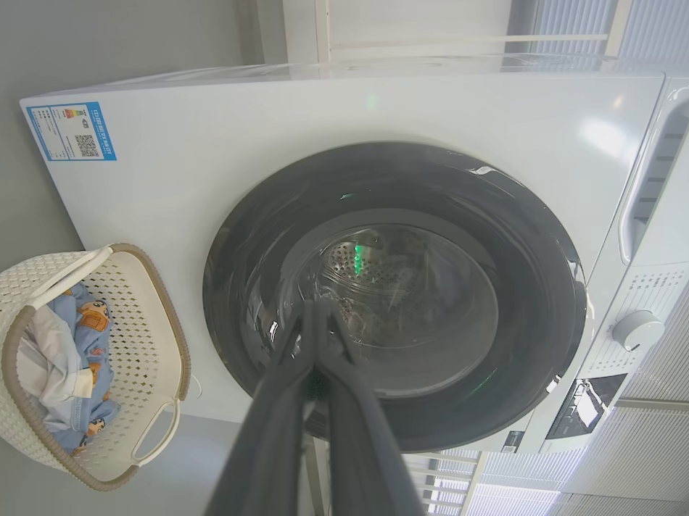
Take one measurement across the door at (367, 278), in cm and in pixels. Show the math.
Real span: about 43.5 cm
Edge pixels: (221, 225), (567, 351)
Span in pixels = sqrt((567 - 221)^2 + (351 - 225)^2) = 368 px
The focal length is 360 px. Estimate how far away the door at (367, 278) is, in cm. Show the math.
Depth = focal length * real span / span in pixels = 360 * 43.5 / 368 = 42.6 cm
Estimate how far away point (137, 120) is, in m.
0.39
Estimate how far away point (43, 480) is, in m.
0.47
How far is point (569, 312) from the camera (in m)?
0.40
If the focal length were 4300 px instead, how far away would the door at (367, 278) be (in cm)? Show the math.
Depth = focal length * real span / span in pixels = 4300 * 43.5 / 368 = 508.3 cm
